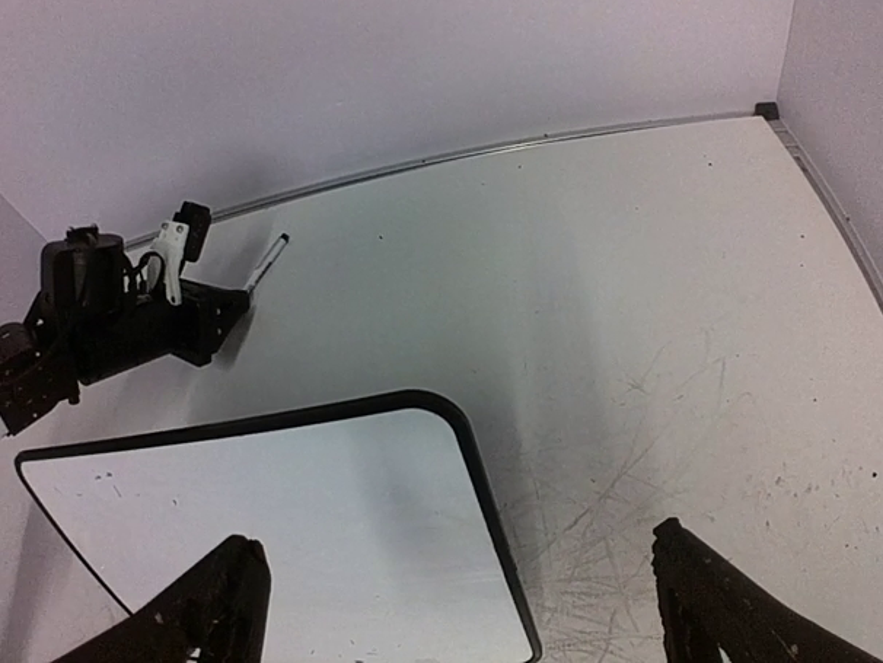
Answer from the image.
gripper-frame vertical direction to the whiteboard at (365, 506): down
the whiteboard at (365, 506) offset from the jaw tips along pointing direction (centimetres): 8
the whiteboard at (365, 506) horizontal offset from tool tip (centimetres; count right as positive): -4
